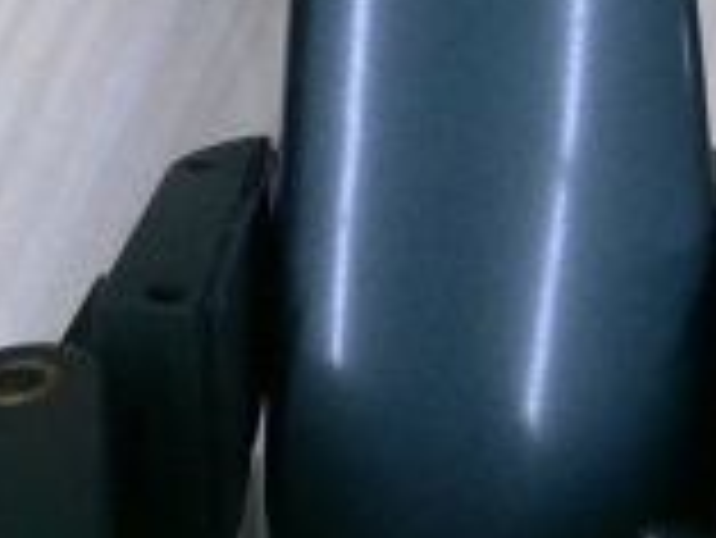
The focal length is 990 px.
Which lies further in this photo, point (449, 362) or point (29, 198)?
point (29, 198)

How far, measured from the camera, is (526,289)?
0.085m

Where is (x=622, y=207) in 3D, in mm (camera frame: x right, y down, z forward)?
(24, -6, 87)

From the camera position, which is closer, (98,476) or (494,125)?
(98,476)

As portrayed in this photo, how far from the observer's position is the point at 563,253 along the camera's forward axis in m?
0.086

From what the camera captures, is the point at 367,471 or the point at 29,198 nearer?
the point at 367,471

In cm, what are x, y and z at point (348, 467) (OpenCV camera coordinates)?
(-0.1, 1.7, 8.4)

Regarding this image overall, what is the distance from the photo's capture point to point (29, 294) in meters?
0.156

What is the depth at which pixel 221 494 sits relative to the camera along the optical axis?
0.262ft

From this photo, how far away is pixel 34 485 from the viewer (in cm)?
6.3

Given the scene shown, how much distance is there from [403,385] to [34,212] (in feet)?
0.313

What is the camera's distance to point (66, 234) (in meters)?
0.159

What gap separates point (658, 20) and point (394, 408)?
4.3cm

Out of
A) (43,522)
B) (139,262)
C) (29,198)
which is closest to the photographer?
(43,522)

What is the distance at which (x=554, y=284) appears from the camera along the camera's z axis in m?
0.085

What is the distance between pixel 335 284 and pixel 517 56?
0.086 feet

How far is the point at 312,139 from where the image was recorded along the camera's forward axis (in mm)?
90

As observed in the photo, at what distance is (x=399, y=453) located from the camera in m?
0.084

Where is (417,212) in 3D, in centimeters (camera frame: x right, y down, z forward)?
(0.5, -0.5, 8.7)

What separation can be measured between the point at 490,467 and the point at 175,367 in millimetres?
27

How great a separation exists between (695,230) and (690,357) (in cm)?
1.2

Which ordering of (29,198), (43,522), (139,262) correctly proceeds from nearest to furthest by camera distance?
(43,522)
(139,262)
(29,198)

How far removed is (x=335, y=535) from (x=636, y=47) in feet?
0.167
